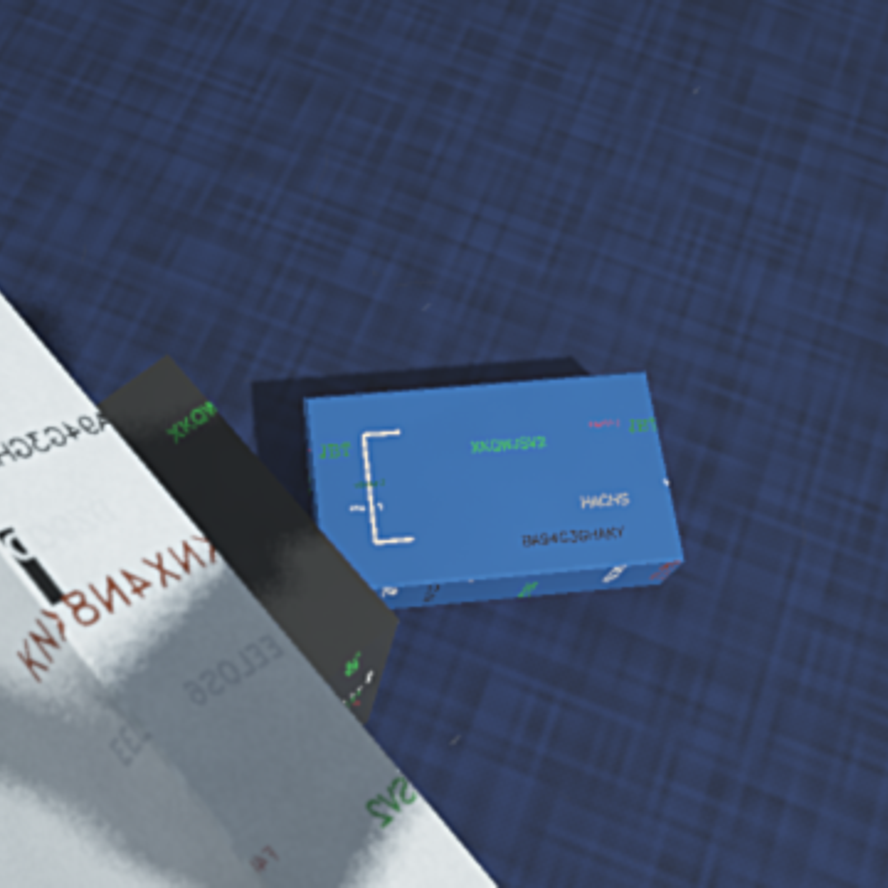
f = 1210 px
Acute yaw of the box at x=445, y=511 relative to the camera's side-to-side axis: 7 deg
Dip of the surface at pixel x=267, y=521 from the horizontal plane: 0 deg
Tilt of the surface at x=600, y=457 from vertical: 90 deg
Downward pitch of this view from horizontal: 68 deg
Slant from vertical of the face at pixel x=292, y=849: 54 deg
